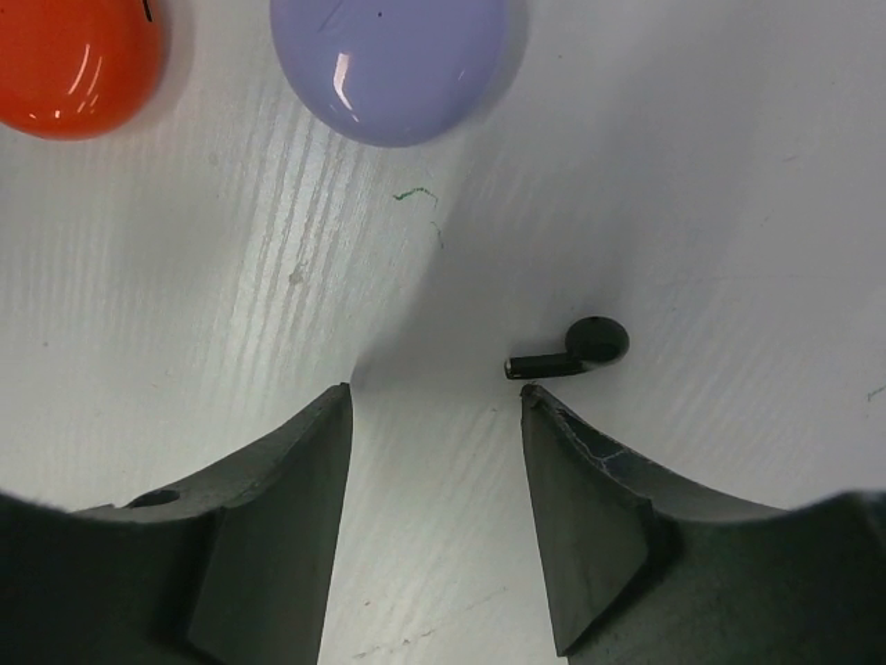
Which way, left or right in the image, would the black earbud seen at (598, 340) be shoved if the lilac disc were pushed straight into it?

Right

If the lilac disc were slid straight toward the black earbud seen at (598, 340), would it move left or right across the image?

Right

